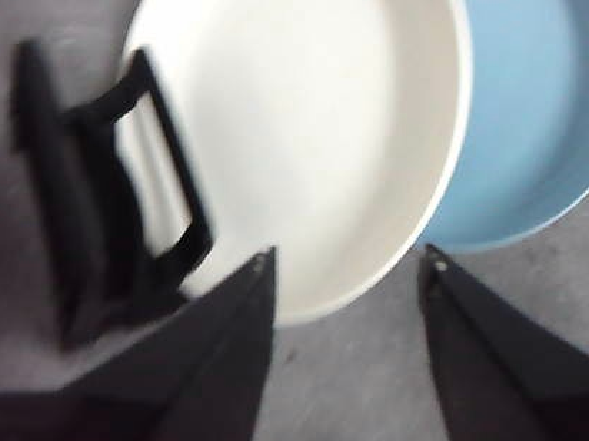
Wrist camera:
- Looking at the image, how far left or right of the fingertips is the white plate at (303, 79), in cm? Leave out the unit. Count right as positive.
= -2.3
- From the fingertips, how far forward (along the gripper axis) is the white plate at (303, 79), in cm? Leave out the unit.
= 19.5
